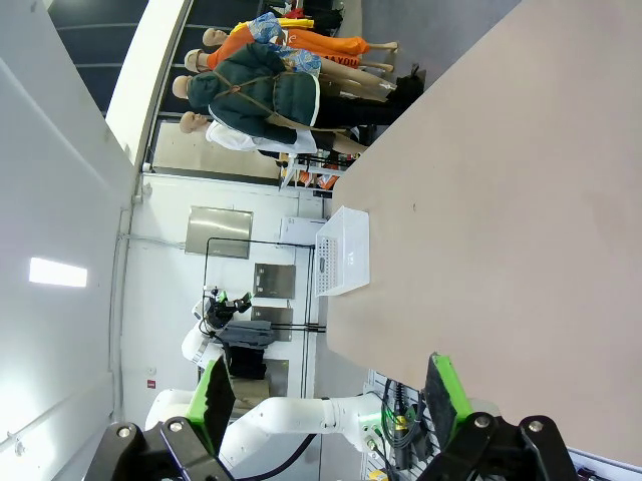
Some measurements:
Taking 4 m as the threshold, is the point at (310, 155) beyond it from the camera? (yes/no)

No.

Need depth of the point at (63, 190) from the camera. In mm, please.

Around 2149 mm.

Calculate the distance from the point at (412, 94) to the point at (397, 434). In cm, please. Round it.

Around 216 cm.

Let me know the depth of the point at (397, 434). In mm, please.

It's 894 mm away.

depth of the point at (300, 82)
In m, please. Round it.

About 1.96 m from the camera.

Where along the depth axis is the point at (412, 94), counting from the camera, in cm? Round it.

About 230 cm.

